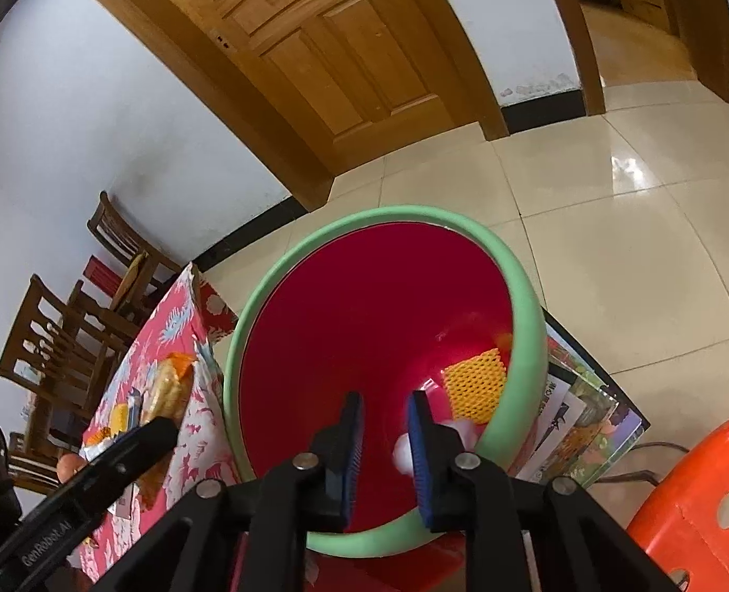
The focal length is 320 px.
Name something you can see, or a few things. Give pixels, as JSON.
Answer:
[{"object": "orange stool", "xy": [723, 490]}]

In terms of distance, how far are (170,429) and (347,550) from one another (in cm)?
10.6

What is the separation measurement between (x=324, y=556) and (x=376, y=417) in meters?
0.221

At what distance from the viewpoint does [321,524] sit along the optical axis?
0.206ft

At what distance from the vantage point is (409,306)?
0.332 meters

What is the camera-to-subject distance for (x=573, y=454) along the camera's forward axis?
0.901 ft

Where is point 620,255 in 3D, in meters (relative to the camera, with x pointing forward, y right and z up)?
(0.604, 0.621, 0.112)

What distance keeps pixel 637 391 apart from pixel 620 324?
156 mm

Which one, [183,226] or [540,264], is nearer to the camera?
[540,264]

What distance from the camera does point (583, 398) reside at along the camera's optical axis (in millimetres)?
296

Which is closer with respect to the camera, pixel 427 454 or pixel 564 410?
pixel 427 454

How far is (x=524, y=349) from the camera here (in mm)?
125

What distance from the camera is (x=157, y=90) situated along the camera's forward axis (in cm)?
96.9

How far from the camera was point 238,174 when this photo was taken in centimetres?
138.2

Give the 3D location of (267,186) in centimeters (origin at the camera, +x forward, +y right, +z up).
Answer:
(144.8, -46.9, 53.0)

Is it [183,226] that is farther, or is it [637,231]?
[183,226]

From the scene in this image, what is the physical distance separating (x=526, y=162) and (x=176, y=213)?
5.718 feet

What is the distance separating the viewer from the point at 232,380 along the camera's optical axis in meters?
0.252
